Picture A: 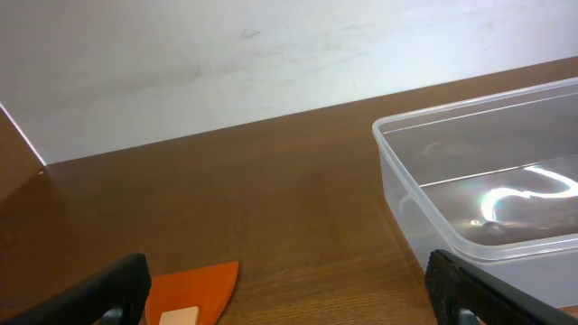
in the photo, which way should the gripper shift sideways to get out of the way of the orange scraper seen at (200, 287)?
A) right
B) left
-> A
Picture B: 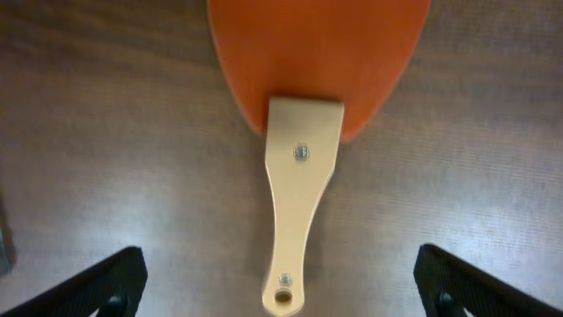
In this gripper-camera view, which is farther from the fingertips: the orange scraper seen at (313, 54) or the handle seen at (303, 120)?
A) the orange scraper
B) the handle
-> A
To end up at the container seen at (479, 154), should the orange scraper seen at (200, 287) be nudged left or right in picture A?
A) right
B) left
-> A
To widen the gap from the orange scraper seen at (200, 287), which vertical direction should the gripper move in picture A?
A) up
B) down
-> A
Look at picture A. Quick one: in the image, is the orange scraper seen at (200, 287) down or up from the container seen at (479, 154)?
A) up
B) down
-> B
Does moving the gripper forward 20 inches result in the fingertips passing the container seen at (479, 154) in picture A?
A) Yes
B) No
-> A
